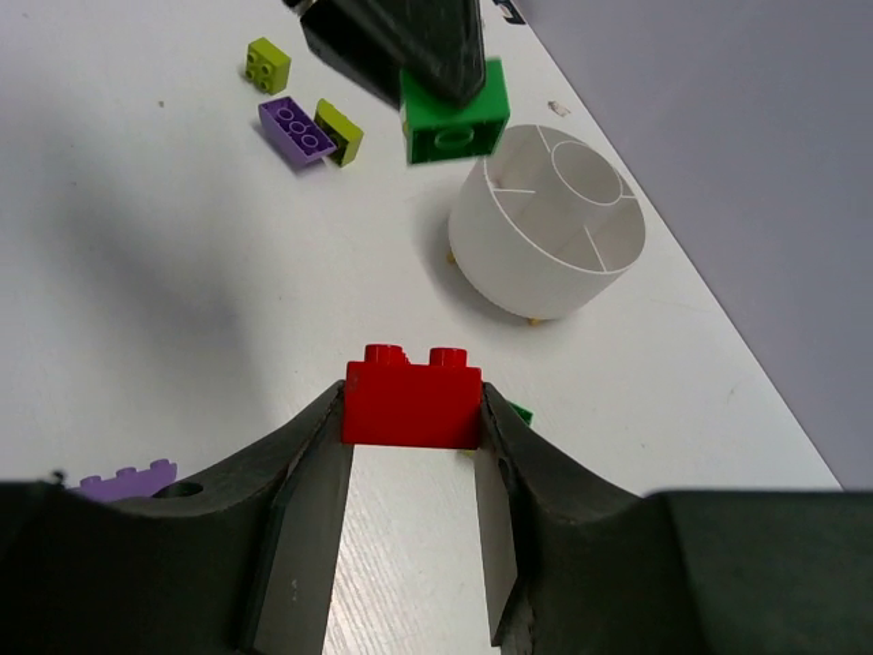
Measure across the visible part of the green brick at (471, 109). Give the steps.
True size ~ 3.1 cm
Edges: (406, 117), (507, 105)
Size in pixels = sqrt((507 - 406)**2 + (117 - 105)**2) = 102 px
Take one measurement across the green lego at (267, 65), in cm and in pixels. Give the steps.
True size ~ 3.6 cm
Edges: (254, 82), (279, 51)
Size in pixels = sqrt((279 - 254)**2 + (82 - 51)**2) = 40 px
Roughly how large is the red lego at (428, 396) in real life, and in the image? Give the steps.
True size ~ 3.1 cm
Edges: (344, 393), (480, 399)
Size in pixels = sqrt((480 - 344)**2 + (399 - 393)**2) = 136 px
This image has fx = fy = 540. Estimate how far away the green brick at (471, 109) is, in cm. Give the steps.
Distance from the camera = focal length * true size / size in pixels = 540 * 3.1 / 102 = 16.4 cm
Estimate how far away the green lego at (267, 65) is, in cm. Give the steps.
Distance from the camera = focal length * true size / size in pixels = 540 * 3.6 / 40 = 48.6 cm
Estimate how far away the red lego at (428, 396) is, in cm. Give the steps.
Distance from the camera = focal length * true size / size in pixels = 540 * 3.1 / 136 = 12.3 cm
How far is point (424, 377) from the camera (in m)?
0.123
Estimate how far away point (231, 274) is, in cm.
38.0
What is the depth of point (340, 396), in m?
0.132
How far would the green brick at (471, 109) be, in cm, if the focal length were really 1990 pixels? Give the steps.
Distance from the camera = focal length * true size / size in pixels = 1990 * 3.1 / 102 = 60.5 cm
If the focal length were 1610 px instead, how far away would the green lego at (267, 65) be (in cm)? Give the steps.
Distance from the camera = focal length * true size / size in pixels = 1610 * 3.6 / 40 = 144.9 cm
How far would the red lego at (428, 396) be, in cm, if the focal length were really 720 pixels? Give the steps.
Distance from the camera = focal length * true size / size in pixels = 720 * 3.1 / 136 = 16.4 cm
